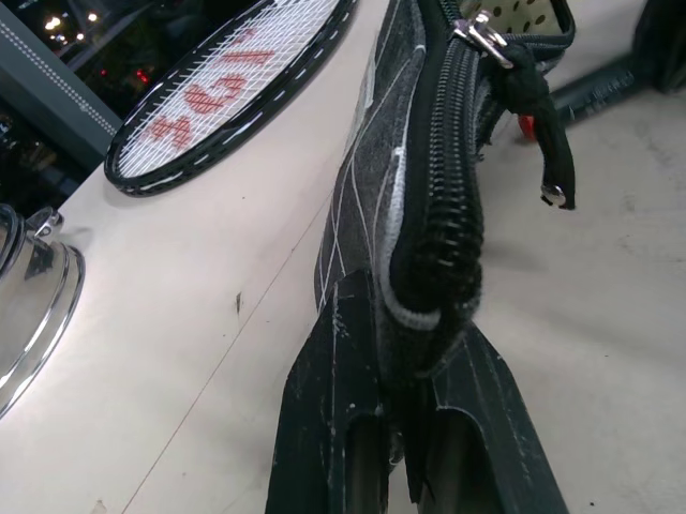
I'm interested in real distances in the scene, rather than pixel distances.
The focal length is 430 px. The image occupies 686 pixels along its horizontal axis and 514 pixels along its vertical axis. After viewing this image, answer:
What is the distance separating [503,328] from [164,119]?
0.432m

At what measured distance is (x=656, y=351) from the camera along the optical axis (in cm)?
13.2

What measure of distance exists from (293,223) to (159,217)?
0.524ft

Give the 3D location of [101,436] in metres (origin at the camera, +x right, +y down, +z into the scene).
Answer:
(-0.137, 0.101, 0.236)

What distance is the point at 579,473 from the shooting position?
0.123 meters

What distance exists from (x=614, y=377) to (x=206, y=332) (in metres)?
0.200

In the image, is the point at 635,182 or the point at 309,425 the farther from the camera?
the point at 635,182

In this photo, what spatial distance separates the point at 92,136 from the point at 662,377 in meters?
0.781

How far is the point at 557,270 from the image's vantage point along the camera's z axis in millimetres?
165

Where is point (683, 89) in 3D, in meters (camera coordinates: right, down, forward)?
(0.152, -0.076, 0.186)

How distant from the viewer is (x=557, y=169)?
0.123m

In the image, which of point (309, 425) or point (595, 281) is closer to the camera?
point (309, 425)

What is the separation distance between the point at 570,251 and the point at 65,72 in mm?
708

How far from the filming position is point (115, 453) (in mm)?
223

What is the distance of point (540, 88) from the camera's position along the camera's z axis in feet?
0.292

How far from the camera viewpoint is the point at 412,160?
65mm

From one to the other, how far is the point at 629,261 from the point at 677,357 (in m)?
0.039

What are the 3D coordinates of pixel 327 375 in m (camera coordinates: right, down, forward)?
(-0.002, 0.018, 0.064)

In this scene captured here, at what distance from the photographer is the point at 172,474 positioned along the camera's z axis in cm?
19.7

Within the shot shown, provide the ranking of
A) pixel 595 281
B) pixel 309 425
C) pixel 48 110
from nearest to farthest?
pixel 309 425 → pixel 595 281 → pixel 48 110

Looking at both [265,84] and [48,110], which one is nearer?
[265,84]

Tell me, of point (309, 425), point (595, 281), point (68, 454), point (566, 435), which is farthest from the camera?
point (68, 454)

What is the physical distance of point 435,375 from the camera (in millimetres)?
63
